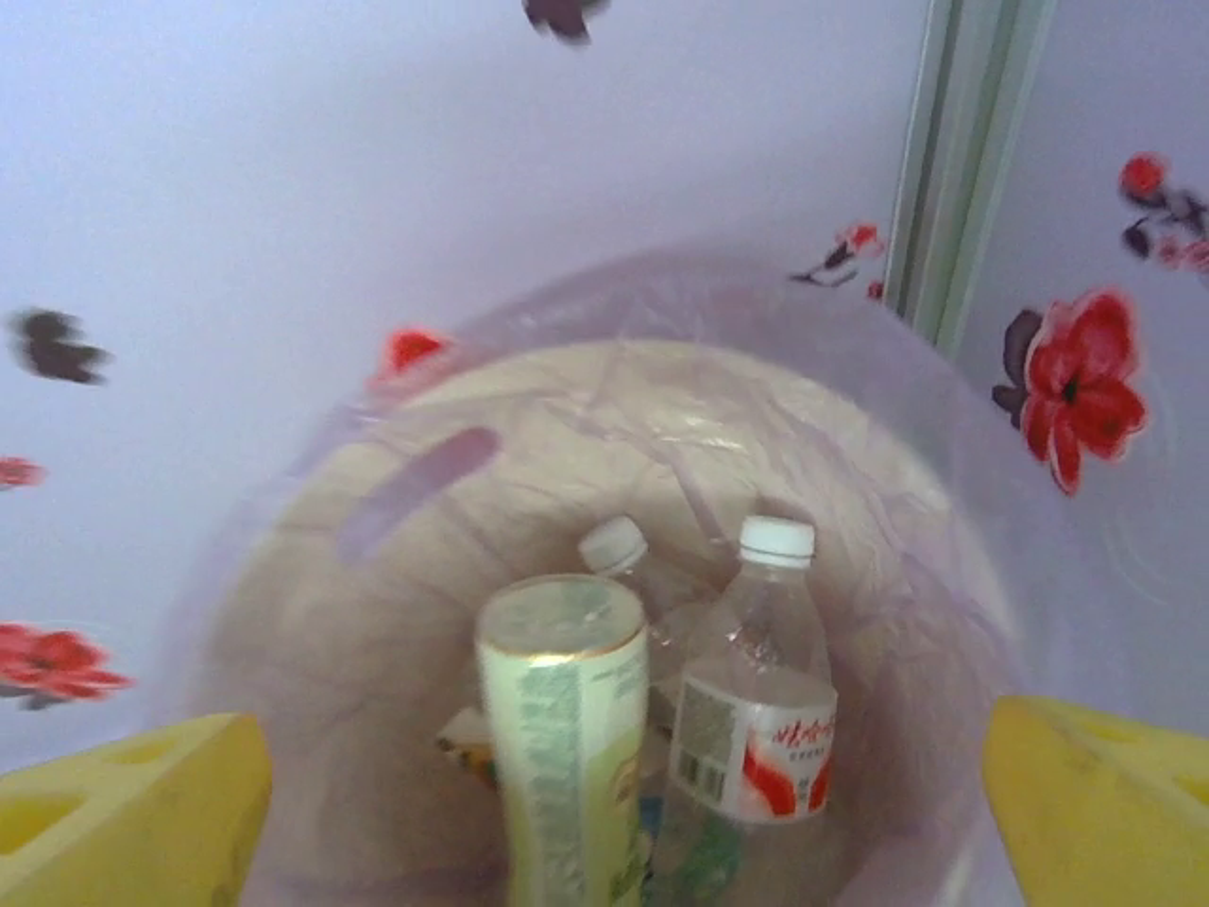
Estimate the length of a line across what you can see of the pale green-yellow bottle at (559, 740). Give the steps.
True size ≈ 5.8 cm
Edge pixels: (490, 740), (643, 740)
Size in the image = 643 - 490 = 153 px
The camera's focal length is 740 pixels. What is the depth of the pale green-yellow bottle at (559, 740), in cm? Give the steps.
Distance from the camera = focal length · true size / size in the image = 740 · 5.8 / 153 = 28.1 cm
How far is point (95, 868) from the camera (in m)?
0.065
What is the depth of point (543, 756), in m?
0.268
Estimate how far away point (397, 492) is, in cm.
32.3
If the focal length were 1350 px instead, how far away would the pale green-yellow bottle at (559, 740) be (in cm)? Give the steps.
Distance from the camera = focal length · true size / size in the image = 1350 · 5.8 / 153 = 51.2 cm
